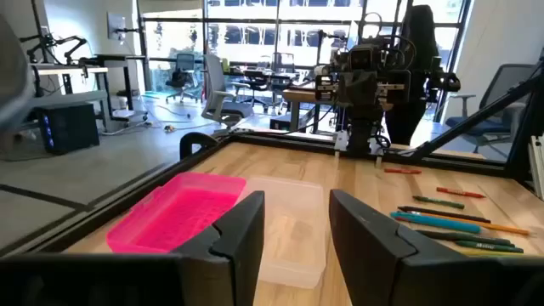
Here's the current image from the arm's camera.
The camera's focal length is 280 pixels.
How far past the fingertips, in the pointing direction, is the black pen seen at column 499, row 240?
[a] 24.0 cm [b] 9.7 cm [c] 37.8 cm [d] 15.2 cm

[a]

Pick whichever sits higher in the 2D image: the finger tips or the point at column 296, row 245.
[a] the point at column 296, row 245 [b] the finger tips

[b]

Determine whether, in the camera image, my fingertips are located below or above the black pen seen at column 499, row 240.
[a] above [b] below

[a]

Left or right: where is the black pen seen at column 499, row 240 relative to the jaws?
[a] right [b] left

[a]

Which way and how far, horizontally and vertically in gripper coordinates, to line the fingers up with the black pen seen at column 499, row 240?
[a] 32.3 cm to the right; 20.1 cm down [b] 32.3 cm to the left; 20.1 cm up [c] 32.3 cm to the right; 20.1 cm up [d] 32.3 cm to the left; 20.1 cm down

[a]

